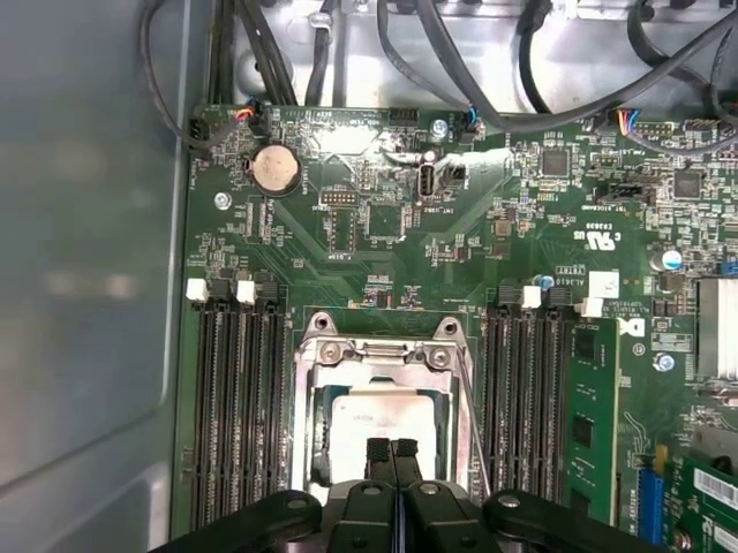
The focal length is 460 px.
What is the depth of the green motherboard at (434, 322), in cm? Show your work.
True size ≈ 22.4 cm
Edge pixels: (182, 322), (697, 322)
Size in pixels = 697 - 182 = 515 px
Distance = focal length × true size / size in pixels = 460 × 22.4 / 515 = 20.0 cm
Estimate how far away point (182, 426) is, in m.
0.198
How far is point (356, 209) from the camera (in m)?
0.202
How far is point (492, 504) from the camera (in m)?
0.105
